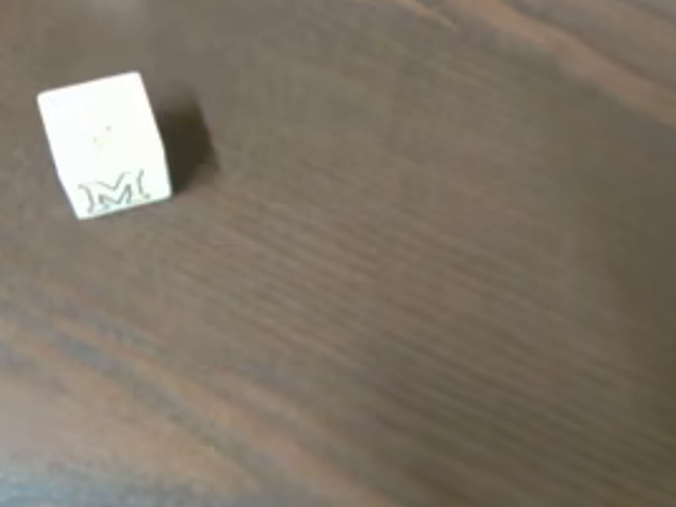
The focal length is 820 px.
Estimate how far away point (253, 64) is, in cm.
28.5
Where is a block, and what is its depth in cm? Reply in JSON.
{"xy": [99, 117], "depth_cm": 23.9}
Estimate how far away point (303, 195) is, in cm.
27.3
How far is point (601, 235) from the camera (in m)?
0.285
